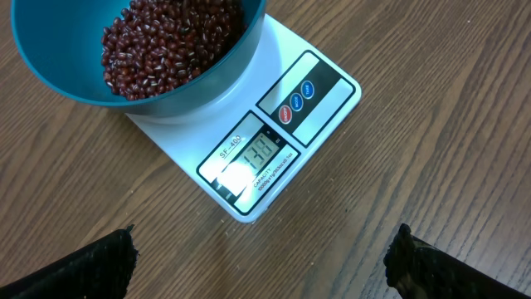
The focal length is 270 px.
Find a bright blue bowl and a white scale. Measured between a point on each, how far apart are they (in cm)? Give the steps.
Bright blue bowl: at (58, 25), depth ~ 19.5 cm
White scale: at (242, 144), depth ~ 22.1 cm
Difference in the image plane ~ 15.9 cm
Depth difference = 22.1 - 19.5 = 2.6 cm
Total distance = sqrt(difference in the image plane**2 + depth difference**2) = sqrt(15.9**2 + 2.6**2) = 16.1 cm
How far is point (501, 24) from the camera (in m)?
0.244
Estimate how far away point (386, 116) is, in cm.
23.4
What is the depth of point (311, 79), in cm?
22.8
